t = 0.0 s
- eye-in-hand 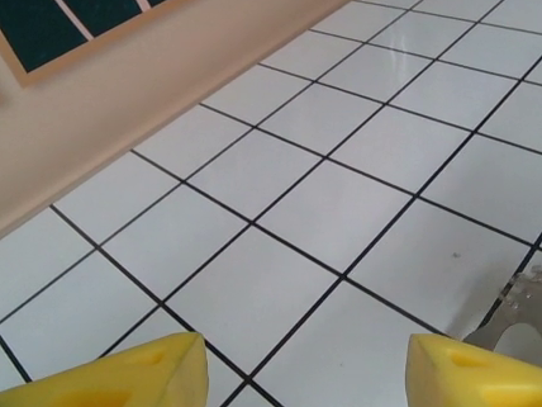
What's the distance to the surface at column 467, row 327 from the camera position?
32.5 cm

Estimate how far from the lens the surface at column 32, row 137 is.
51.8 cm

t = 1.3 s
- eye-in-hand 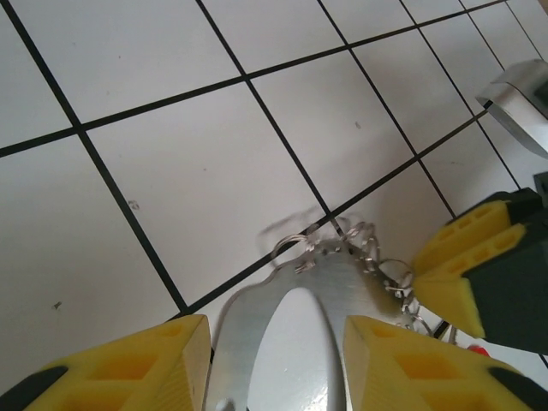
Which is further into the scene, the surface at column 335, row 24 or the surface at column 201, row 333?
the surface at column 335, row 24

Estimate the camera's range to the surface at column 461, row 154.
28.2 cm

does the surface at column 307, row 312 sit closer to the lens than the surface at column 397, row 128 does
yes

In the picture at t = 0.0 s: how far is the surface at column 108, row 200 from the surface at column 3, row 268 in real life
10.8 cm

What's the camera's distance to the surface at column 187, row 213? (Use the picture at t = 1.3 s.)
16.9 cm

